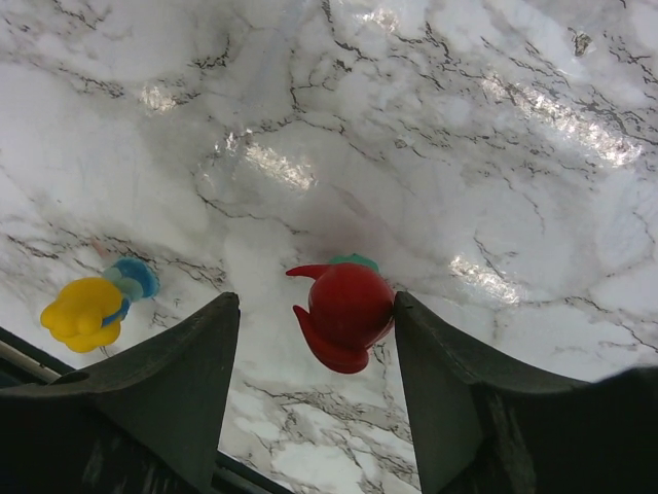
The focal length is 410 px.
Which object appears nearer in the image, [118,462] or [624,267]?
[118,462]

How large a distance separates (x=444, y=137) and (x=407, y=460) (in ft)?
0.58

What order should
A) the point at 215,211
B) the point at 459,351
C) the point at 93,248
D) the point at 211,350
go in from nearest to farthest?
the point at 459,351 < the point at 211,350 < the point at 215,211 < the point at 93,248

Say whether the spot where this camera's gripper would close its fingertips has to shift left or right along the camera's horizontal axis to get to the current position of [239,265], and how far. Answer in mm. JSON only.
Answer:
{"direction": "left", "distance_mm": 39}

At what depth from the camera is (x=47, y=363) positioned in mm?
252

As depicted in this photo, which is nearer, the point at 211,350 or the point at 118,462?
the point at 118,462

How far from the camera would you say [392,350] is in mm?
201

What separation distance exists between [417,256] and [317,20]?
0.341 feet

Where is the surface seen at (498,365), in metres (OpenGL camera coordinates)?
(0.033, -0.023, -0.080)

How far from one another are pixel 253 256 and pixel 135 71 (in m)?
0.10

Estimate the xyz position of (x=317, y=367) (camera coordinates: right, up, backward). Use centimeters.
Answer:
(-0.8, -6.3, -21.3)

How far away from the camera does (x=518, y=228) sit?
0.17m

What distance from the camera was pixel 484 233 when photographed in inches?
6.71

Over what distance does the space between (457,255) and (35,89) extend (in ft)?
0.67

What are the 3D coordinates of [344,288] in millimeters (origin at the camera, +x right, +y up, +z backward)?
(5, -14, -146)

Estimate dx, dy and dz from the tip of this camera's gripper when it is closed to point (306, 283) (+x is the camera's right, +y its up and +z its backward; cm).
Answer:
(-0.6, 0.3, -4.6)

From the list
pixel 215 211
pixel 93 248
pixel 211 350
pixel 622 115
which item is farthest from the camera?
pixel 93 248

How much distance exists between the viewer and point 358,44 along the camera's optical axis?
15.2 cm

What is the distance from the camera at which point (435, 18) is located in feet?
0.47

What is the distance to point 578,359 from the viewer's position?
0.605ft

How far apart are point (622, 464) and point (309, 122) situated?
0.500 ft

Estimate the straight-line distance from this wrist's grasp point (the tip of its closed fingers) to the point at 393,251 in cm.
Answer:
5.0

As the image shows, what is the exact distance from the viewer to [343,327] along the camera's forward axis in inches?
5.62

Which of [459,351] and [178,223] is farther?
[178,223]

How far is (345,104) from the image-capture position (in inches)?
6.35

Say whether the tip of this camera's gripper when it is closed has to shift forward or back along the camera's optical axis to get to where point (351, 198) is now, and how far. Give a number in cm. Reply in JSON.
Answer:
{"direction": "forward", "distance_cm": 2.6}

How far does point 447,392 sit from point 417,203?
105mm
